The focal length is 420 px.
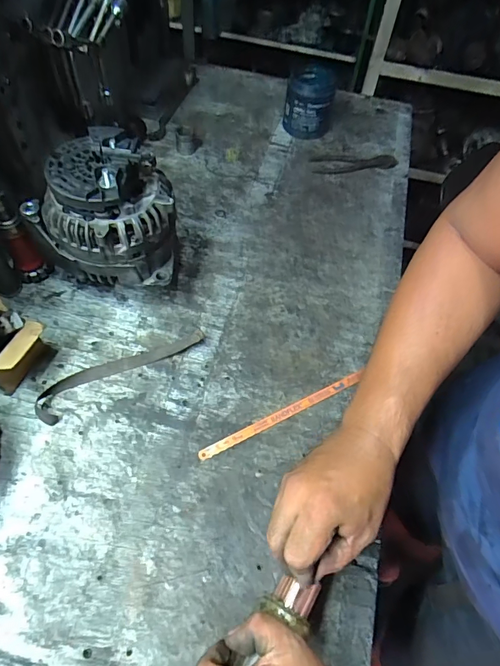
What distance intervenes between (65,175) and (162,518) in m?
0.392

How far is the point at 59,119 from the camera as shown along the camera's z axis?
2.110ft

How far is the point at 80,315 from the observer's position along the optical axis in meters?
0.584

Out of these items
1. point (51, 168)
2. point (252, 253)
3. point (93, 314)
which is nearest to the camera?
point (51, 168)

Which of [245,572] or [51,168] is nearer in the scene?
[245,572]

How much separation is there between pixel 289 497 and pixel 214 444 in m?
0.165

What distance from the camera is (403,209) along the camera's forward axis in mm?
749

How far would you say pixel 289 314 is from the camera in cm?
60.9

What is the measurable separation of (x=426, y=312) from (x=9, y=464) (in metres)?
0.475

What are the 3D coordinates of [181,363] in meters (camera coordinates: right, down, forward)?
(-0.091, 0.040, 0.554)

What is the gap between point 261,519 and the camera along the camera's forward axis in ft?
1.500

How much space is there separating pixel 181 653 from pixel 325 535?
0.198m

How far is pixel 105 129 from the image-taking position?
0.492m

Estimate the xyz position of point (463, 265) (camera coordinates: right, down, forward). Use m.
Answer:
(0.199, -0.063, 0.389)

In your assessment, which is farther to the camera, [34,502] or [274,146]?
[274,146]

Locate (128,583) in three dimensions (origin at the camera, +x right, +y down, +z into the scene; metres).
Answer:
(-0.121, 0.250, 0.417)

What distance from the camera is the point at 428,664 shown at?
58.5cm

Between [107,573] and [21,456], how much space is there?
0.542 ft

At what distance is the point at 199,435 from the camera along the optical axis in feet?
1.649

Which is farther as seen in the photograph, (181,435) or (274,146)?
(274,146)

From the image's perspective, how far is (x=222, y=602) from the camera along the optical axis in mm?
412

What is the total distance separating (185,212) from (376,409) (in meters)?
0.487

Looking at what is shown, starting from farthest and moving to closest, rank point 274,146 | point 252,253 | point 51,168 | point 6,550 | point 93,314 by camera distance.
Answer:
point 274,146 → point 252,253 → point 93,314 → point 51,168 → point 6,550
